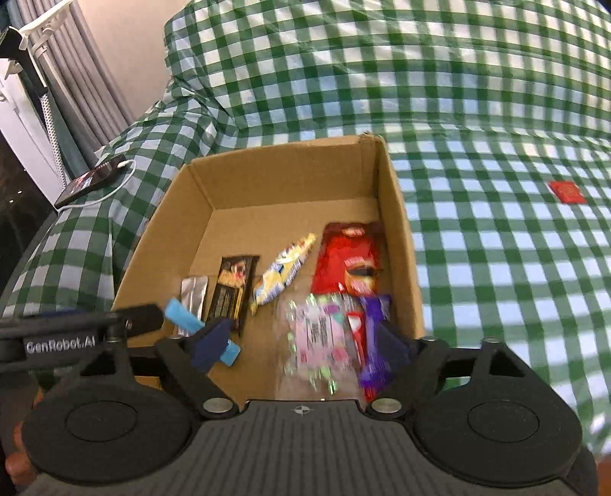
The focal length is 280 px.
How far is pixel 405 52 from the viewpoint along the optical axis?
1.419 ft

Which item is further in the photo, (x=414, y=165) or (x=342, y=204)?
(x=414, y=165)

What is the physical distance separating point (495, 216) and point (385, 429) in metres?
0.433

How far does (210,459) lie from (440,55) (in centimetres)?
64.2

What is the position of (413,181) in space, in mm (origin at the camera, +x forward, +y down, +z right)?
(446, -123, 186)

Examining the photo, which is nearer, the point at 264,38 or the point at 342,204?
the point at 342,204

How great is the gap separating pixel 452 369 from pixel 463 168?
0.474 metres

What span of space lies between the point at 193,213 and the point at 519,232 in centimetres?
49.0

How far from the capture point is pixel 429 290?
32.8 centimetres

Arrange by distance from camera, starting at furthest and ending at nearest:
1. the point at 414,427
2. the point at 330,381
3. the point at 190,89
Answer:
1. the point at 190,89
2. the point at 330,381
3. the point at 414,427

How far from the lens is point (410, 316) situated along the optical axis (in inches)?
7.77

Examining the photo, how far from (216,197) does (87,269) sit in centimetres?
23.1

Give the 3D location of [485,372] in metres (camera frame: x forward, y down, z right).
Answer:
(0.063, 0.033, 0.051)

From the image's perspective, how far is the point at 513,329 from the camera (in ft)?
0.858

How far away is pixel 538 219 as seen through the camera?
339mm

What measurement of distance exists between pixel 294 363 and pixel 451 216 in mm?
308

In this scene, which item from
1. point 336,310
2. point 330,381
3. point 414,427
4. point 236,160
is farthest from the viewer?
point 236,160

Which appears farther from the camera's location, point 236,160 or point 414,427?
point 236,160

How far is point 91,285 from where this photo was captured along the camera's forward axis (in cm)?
30.3

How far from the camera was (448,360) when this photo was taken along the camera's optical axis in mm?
77

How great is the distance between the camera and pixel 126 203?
37.5 cm

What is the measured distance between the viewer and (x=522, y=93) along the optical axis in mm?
404

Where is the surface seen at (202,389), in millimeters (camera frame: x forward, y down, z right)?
(62, 33, -25)
